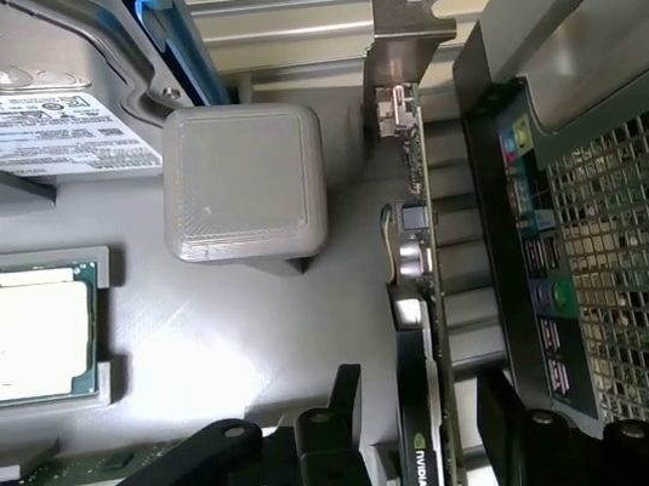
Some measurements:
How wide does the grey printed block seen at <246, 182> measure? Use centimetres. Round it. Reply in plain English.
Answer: For the grey printed block seen at <246, 182>, the width is 3 centimetres.
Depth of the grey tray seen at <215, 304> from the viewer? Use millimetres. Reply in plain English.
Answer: The depth of the grey tray seen at <215, 304> is 213 millimetres.
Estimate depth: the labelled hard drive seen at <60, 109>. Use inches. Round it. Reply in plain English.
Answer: Looking through the camera, the labelled hard drive seen at <60, 109> is about 5 inches away.
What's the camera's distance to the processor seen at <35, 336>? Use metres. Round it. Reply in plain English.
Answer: Looking through the camera, the processor seen at <35, 336> is about 0.19 metres away.
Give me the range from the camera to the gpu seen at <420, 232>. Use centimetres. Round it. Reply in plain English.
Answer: The distance between the lens and the gpu seen at <420, 232> is 14 centimetres.
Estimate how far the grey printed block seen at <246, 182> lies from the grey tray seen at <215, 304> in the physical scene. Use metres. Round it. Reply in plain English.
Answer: Straight-line distance, the grey tray seen at <215, 304> to the grey printed block seen at <246, 182>: 0.15 metres.
